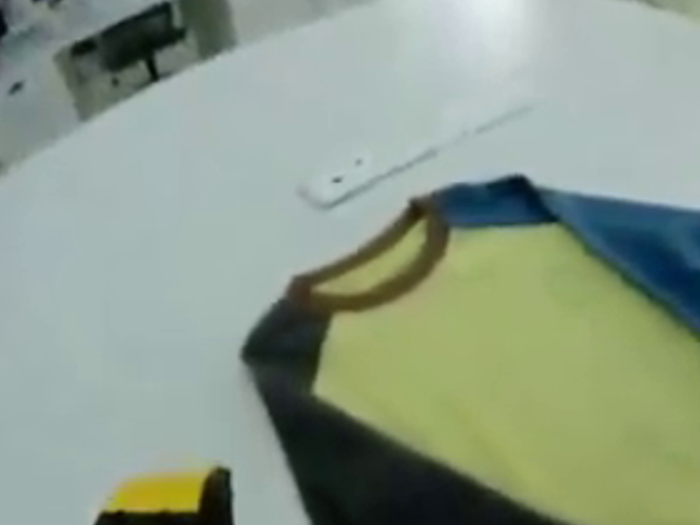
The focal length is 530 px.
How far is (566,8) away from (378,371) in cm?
78.7

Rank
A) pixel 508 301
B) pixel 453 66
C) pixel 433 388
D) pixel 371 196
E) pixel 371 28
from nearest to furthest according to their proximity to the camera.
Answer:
1. pixel 433 388
2. pixel 508 301
3. pixel 371 196
4. pixel 453 66
5. pixel 371 28

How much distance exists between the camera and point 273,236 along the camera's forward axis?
46.9cm

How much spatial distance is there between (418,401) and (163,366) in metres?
0.20

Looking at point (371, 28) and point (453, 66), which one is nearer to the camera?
point (453, 66)

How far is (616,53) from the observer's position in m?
0.63

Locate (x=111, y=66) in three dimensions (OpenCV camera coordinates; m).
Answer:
(-1.494, -1.075, 2.766)

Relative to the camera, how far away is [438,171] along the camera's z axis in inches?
19.24

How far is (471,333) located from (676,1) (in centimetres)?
407.2

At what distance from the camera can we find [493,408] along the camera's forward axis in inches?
11.39

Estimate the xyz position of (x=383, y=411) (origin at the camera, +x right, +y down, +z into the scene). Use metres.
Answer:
(0.017, 0.087, 0.308)

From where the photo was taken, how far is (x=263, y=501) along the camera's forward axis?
286 mm

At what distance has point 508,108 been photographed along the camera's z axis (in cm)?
55.2

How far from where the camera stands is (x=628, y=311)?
311mm

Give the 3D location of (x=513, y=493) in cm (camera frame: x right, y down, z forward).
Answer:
(7.7, 12.1, 24.8)

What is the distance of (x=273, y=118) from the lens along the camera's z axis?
0.66 m

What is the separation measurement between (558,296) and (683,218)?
12.5 cm

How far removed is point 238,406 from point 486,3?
0.86 meters

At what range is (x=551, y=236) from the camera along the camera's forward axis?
15.06 inches

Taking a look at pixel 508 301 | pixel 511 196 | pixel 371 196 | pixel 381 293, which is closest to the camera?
pixel 508 301

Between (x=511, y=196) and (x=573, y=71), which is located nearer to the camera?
(x=511, y=196)

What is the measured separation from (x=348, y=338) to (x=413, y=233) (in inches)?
4.41

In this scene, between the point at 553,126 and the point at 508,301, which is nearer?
the point at 508,301
